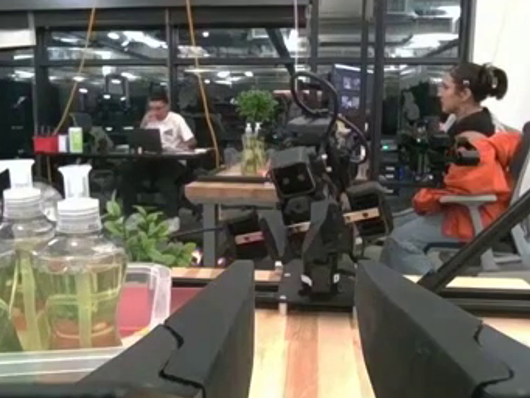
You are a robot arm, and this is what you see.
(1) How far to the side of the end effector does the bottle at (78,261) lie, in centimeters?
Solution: 12.2 centimeters to the left
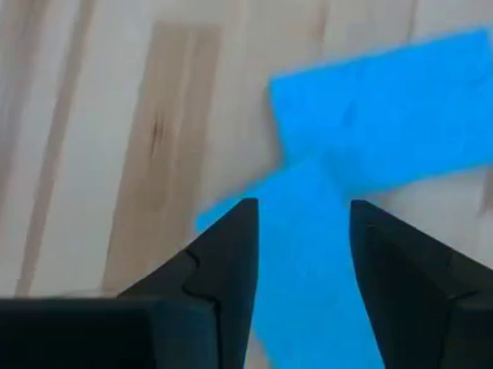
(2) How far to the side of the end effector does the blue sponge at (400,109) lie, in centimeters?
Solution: 6.2 centimeters to the right
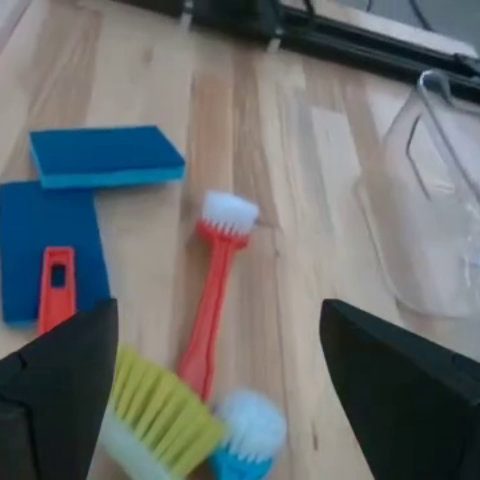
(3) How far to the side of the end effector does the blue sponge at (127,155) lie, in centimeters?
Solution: 4.8 centimeters to the left
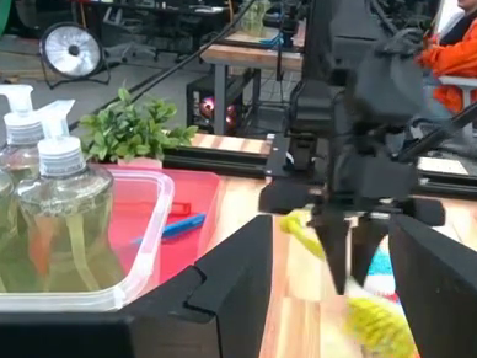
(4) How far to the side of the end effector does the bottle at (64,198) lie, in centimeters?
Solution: 15.8 centimeters to the left
